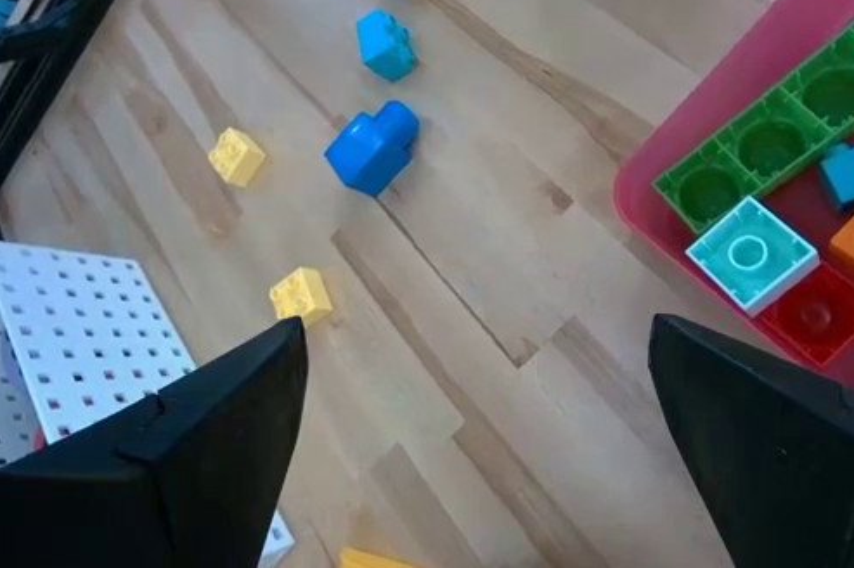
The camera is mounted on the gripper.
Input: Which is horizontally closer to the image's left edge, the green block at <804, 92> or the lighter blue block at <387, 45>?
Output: The lighter blue block
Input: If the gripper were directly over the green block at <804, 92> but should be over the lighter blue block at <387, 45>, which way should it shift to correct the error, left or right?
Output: Left
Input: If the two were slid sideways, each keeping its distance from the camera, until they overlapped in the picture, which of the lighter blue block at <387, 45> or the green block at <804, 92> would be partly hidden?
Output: The lighter blue block
